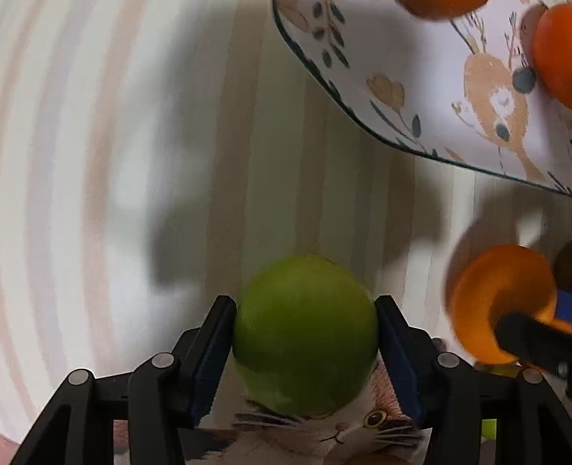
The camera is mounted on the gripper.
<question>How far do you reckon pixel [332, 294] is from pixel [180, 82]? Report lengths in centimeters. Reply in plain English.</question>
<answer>~11.0 centimeters</answer>
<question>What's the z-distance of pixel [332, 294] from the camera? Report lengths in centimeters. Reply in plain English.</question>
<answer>Close to 9.7 centimeters.</answer>
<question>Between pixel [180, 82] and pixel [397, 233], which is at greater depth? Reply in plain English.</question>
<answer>The farther one is pixel [397, 233].</answer>
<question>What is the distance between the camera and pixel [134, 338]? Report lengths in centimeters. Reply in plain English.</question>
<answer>Roughly 12.8 centimeters.</answer>
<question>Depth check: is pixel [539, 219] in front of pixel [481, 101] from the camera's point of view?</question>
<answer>no</answer>
